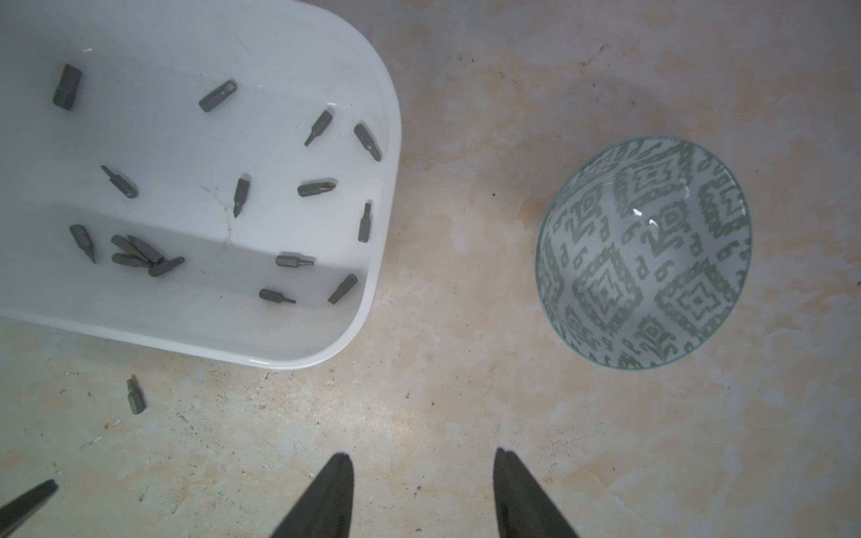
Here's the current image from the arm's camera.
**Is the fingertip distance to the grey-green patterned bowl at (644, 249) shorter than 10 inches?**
Yep.

